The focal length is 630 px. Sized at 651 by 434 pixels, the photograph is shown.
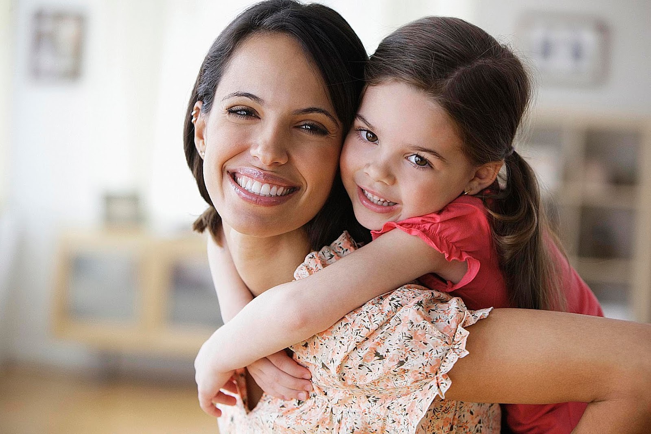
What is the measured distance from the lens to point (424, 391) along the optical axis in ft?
2.88

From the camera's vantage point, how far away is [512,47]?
3.65 feet

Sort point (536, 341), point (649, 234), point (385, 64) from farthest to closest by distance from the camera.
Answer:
1. point (649, 234)
2. point (385, 64)
3. point (536, 341)

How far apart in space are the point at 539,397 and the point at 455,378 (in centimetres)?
12

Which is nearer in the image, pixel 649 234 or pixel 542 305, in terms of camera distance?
pixel 542 305

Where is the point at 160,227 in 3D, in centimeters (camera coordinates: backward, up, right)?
(-471, -8, -124)

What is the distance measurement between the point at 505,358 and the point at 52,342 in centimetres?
475

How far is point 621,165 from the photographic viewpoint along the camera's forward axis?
462 cm

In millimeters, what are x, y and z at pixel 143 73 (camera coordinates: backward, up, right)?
(-4691, 1078, -1368)

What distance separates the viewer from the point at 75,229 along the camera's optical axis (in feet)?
14.5

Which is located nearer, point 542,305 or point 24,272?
point 542,305

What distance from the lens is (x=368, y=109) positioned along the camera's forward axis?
3.33ft

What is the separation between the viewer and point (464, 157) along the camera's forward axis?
1.01 m

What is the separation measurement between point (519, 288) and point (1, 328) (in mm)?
4759

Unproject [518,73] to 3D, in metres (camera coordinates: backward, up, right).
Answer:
(-1.02, 0.23, 0.31)

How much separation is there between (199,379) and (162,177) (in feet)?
12.5

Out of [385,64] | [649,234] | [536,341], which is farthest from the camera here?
[649,234]

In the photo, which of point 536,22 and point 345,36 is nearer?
point 345,36

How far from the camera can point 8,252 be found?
4719 mm

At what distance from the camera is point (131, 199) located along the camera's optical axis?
4.53 metres

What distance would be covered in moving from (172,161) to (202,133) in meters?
3.76

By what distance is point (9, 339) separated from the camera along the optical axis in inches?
193

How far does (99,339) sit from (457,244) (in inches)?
153
